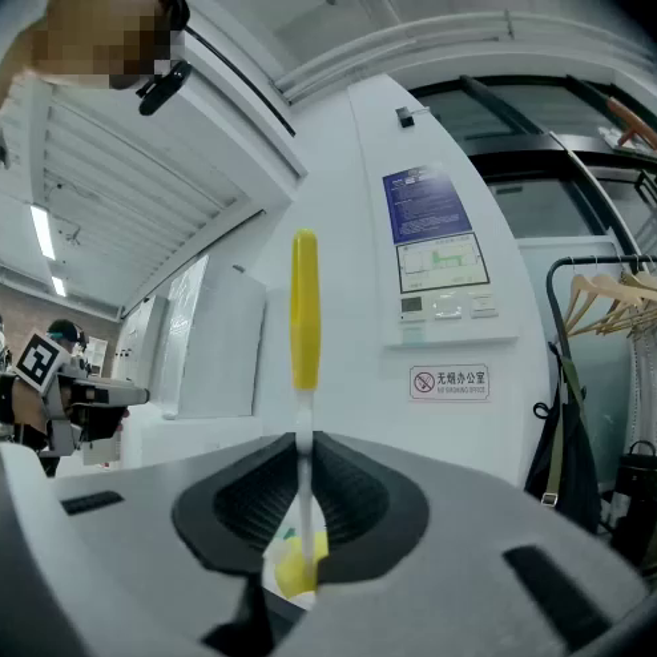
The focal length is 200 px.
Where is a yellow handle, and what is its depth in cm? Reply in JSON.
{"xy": [306, 273], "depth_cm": 10.7}
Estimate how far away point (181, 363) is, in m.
0.685
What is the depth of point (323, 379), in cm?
78.9
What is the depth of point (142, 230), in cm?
178.5
